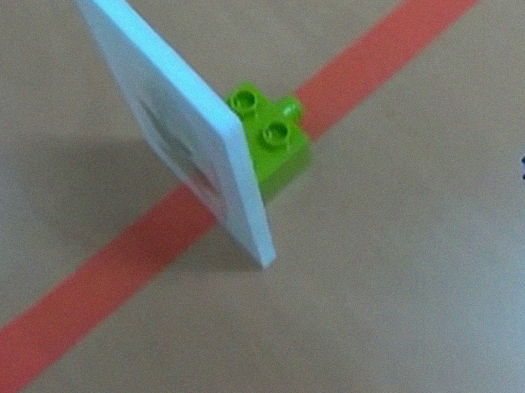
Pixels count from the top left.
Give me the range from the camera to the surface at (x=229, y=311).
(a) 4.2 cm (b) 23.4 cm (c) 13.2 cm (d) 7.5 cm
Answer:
(b)
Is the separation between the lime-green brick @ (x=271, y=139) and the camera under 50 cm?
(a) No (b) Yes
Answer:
(b)
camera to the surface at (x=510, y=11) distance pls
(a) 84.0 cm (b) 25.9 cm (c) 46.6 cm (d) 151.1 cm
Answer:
(b)
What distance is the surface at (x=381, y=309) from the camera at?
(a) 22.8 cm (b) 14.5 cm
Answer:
(a)
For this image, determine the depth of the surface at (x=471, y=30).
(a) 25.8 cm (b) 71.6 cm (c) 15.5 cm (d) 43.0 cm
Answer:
(a)
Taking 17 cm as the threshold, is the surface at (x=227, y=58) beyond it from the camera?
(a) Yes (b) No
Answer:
(a)
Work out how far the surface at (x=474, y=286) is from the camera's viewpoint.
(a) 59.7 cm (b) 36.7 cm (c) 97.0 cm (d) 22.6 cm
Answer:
(d)
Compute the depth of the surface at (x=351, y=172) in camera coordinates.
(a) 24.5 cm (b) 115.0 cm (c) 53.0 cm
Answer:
(a)
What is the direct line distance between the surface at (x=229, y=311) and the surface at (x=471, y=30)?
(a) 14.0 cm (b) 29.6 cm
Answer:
(a)
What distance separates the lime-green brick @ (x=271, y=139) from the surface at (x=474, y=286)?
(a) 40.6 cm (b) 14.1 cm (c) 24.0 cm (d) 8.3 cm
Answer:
(d)
